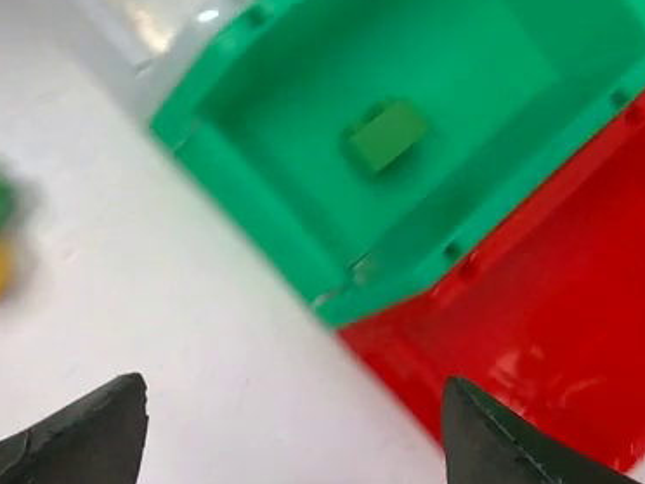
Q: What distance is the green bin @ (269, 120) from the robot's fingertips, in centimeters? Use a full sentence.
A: Measured at the fingertips, my distance to the green bin @ (269, 120) is 20.3 cm.
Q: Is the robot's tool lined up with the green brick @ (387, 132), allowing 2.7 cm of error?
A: Nope
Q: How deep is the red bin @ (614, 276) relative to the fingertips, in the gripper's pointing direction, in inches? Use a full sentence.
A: Measured along the approach axis, the fingertips are short of the red bin @ (614, 276) by 6.3 in.
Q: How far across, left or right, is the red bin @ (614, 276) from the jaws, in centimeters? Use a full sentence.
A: Laterally, the red bin @ (614, 276) lies away from the gripper tips by 16.1 cm right.
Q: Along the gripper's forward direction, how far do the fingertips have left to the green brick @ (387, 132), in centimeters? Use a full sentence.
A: The green brick @ (387, 132) lies ahead of the gripper tips, along the gripper axis, by 16.9 cm.
